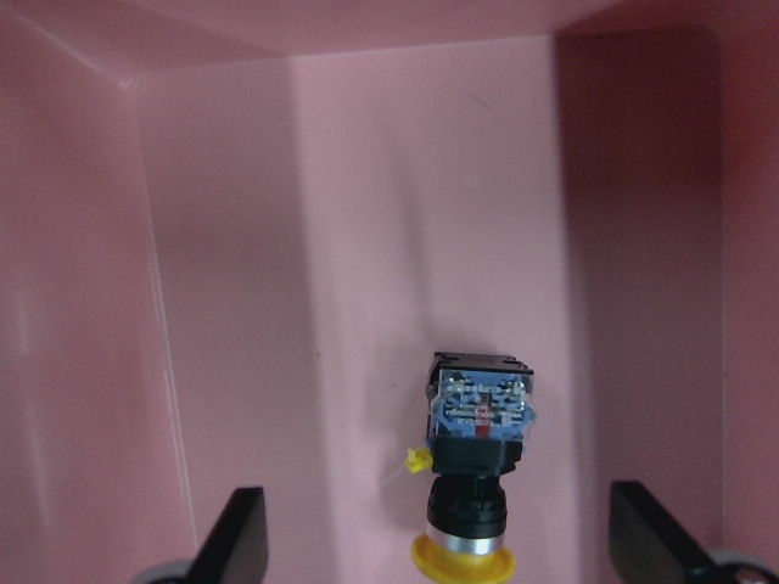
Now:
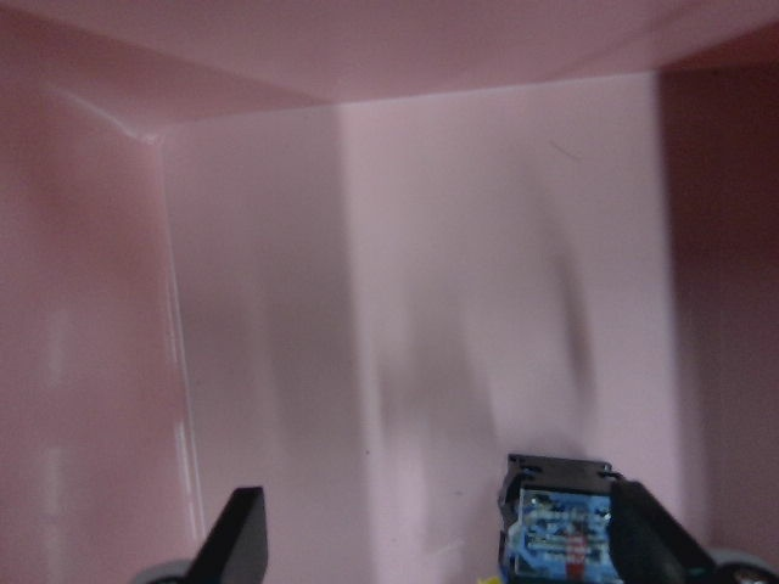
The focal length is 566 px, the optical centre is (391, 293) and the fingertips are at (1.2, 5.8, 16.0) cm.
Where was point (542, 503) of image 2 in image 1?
[457, 380]
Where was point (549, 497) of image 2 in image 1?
[462, 374]
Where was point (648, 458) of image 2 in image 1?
[545, 355]
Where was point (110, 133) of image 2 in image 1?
[89, 77]
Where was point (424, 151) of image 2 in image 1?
[362, 99]
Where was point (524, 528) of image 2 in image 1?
[443, 400]
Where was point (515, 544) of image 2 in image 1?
[435, 413]
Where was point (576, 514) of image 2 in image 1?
[483, 387]
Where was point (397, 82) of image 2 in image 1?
[339, 39]
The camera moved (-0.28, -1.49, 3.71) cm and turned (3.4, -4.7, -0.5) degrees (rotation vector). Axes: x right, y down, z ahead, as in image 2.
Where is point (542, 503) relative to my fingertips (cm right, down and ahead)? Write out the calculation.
In image 1: (457, 380)
Lens distortion: small
Corrected for the turn = (457, 380) rotated by (-3.4, 4.7, 0.5) degrees = (505, 417)
Parallax in y = 417 − 503 = -86 px
Pixels from centre = 417 − 293 = 124 px
Depth = (focal length × move down − pixels from centre × move ahead) / parallax = (566 × (-1.49) − 124 × 3.71) / (-86) = (-843.34 − 460.04) / (-86) = -1303.38 / (-86) = 15.2 cm
Right of the camera = (x − centre x) × depth / focal length = (542 − 391) × 15.2 / 566 = 4.1 cm
Down from the camera = (y − centre y) × depth / focal length = (503 − 293) × 15.2 / 566 = 5.6 cm
Offset = (right, down, depth) − fingertips = (4.1, 5.6, 15.2) − (1.2, 5.8, 16.0) = (2.9, -0.2, -0.8) cm
Would the fingertips close on that exact spot? maybe
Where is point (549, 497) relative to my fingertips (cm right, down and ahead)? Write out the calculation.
In image 1: (462, 374)
Lens distortion: small
Corrected for the turn = (462, 374) rotated by (-3.4, 4.7, 0.5) degrees = (510, 411)
Parallax in y = 411 − 497 = -86 px
Pixels from centre = 411 − 293 = 118 px
Depth = (focal length × move down − pixels from centre × move ahead) / parallax = (566 × (-1.49) − 118 × 3.71) / (-86) = (-843.34 − 437.78) / (-86) = -1281.12 / (-86) = 14.9 cm
Right of the camera = (x − centre x) × depth / focal length = (549 − 391) × 14.9 / 566 = 4.2 cm
Down from the camera = (y − centre y) × depth / focal length = (497 − 293) × 14.9 / 566 = 5.4 cm
Offset = (right, down, depth) − fingertips = (4.2, 5.4, 14.9) − (1.2, 5.8, 16.0) = (3.0, -0.4, -1.1) cm
Would the fingertips close on that exact spot? maybe
